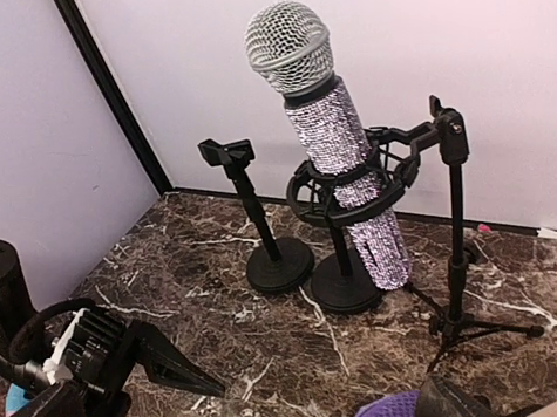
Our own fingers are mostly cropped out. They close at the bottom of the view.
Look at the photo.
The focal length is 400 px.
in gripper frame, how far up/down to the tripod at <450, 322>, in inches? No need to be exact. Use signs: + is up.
-8
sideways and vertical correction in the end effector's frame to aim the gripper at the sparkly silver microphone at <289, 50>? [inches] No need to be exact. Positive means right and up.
(1, 3)
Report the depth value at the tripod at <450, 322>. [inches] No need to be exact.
15
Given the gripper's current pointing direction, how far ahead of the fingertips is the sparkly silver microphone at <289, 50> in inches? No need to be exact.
6
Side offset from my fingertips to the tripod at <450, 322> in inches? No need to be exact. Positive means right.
8
